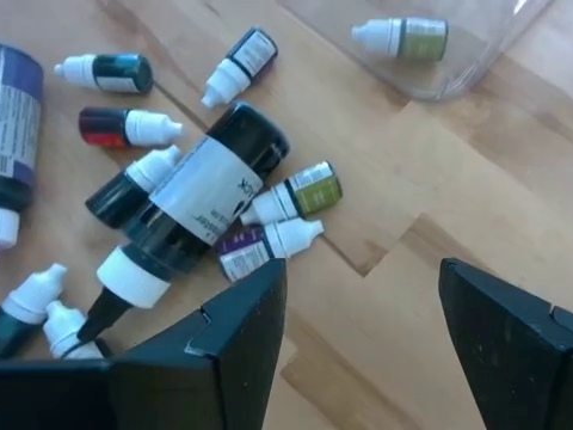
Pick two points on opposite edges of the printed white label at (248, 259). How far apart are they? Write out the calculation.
Physical size ≈ 1.9 cm
Endpoints: (225, 270), (266, 251)
Apparent size = sqrt((266 - 225)^2 + (270 - 251)^2) = 45 px
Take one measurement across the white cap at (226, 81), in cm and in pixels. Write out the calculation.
Physical size ≈ 2.6 cm
Endpoints: (204, 105), (240, 68)
Apparent size = sqrt((240 - 204)^2 + (105 - 68)^2) = 52 px
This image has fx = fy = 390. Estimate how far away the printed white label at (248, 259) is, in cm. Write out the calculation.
Depth = focal length * physical size / apparent size = 390 * 1.9 / 45 = 16.5 cm
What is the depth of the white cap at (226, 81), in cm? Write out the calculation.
Depth = focal length * physical size / apparent size = 390 * 2.6 / 52 = 19.5 cm
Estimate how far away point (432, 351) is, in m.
0.173
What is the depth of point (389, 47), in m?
0.197
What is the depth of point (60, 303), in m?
0.172
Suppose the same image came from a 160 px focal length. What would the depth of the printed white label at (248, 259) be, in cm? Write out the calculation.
Depth = focal length * physical size / apparent size = 160 * 1.9 / 45 = 6.8 cm
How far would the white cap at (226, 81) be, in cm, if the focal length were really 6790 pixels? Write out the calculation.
Depth = focal length * physical size / apparent size = 6790 * 2.6 / 52 = 339.5 cm
